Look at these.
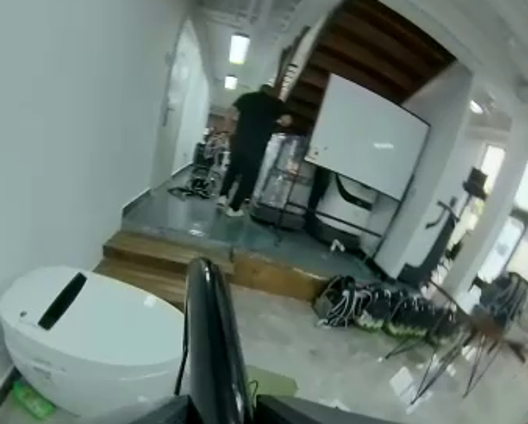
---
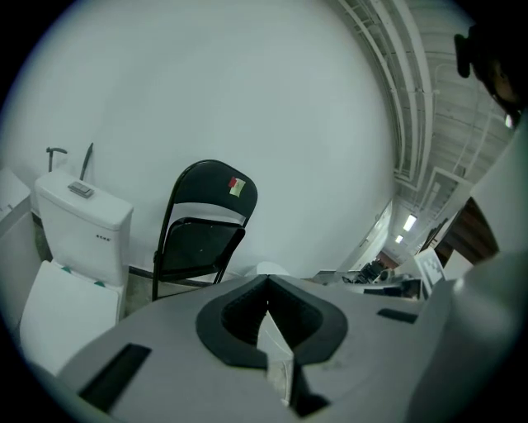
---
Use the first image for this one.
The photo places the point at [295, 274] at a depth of 2.05 m.
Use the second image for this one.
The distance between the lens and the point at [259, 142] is 0.59 m.
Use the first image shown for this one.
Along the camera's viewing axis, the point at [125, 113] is 1.56 m out.
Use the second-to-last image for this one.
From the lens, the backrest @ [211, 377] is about 0.08 m away.
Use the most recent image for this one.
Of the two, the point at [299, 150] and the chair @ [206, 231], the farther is the point at [299, 150].
